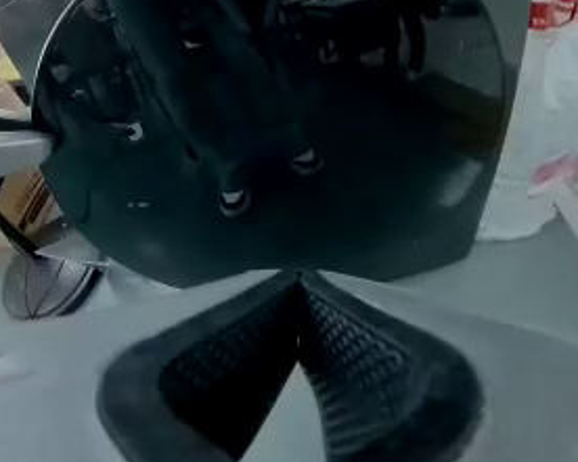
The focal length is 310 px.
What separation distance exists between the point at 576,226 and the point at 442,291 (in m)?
0.390

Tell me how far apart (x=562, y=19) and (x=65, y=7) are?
2.228 feet

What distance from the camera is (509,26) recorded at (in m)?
0.233

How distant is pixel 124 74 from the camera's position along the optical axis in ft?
0.670

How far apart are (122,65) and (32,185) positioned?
3.896 feet

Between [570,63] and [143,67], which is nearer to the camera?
[143,67]

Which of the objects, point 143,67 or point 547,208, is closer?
point 143,67

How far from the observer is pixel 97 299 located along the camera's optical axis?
0.867 m

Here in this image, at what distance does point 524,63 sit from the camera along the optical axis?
363 millimetres

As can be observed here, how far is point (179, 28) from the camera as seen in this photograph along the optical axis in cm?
19.1

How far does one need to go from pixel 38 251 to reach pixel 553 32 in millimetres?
1228

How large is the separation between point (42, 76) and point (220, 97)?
0.480 ft

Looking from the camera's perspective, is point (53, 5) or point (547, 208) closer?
point (53, 5)

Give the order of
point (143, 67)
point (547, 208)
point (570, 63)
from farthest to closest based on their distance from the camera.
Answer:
1. point (547, 208)
2. point (570, 63)
3. point (143, 67)

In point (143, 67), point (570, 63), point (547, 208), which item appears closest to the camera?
point (143, 67)

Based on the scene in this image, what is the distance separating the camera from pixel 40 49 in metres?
0.250

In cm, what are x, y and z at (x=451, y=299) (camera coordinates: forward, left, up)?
(64.1, -33.0, -15.8)

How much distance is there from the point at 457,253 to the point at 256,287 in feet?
2.125

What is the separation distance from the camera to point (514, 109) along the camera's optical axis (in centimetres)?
39.5

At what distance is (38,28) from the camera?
0.229 metres

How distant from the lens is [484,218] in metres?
0.620

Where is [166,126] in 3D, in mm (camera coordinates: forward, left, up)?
(261, 110, 87)

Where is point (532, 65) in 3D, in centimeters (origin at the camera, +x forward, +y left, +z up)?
(35.7, -37.5, 22.2)
